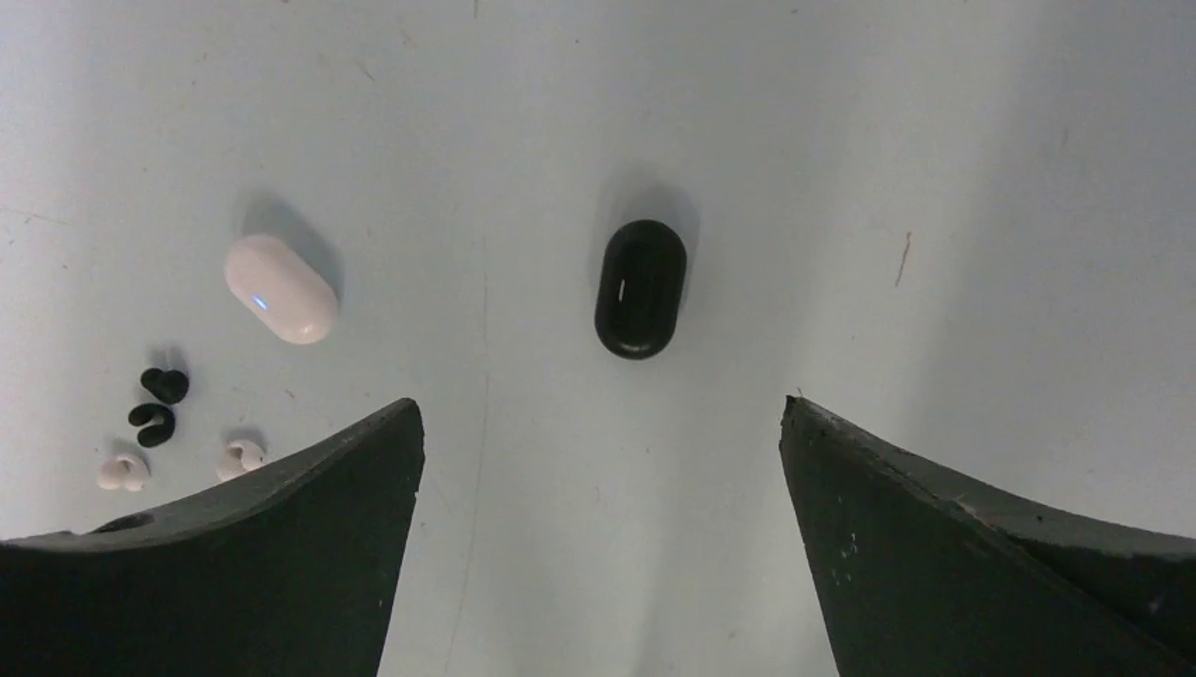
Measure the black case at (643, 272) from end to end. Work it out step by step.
Actual size: about 6.6 cm
Endpoints: (628, 359), (653, 220)
Size in pixels = sqrt((653 - 628)^2 + (359 - 220)^2) = 141 px
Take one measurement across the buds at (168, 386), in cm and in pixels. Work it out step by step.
Actual size: about 2.9 cm
Endpoints: (141, 382), (188, 389)
Size in pixels = sqrt((188 - 141)^2 + (389 - 382)^2) = 48 px
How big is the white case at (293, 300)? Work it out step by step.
Actual size: about 6.9 cm
Endpoints: (233, 243), (328, 333)
Size in pixels = sqrt((328 - 233)^2 + (333 - 243)^2) = 131 px
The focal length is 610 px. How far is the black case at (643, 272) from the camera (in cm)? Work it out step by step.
Depth = focal length * actual size / size in pixels = 610 * 6.6 / 141 = 28.6 cm
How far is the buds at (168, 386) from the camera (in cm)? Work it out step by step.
Depth = focal length * actual size / size in pixels = 610 * 2.9 / 48 = 36.9 cm
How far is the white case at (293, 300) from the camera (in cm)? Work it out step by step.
Depth = focal length * actual size / size in pixels = 610 * 6.9 / 131 = 32.1 cm
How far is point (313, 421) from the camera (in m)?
0.350
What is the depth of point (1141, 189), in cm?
26.3
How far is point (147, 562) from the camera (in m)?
0.059
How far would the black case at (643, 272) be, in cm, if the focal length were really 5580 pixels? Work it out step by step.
Depth = focal length * actual size / size in pixels = 5580 * 6.6 / 141 = 261.2 cm
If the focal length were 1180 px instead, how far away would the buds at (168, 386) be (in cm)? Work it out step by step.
Depth = focal length * actual size / size in pixels = 1180 * 2.9 / 48 = 71.3 cm
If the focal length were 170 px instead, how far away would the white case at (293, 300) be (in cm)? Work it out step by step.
Depth = focal length * actual size / size in pixels = 170 * 6.9 / 131 = 9.0 cm
